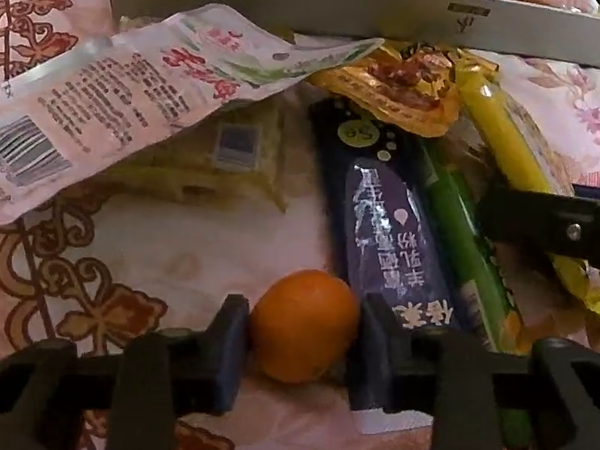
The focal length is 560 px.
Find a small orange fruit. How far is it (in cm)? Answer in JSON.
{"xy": [306, 322], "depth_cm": 13.8}
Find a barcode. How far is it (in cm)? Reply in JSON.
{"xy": [26, 155], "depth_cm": 16.5}
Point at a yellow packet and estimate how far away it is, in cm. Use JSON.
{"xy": [508, 127], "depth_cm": 19.3}
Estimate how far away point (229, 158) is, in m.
0.19
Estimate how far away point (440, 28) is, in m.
0.28
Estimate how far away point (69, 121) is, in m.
0.17
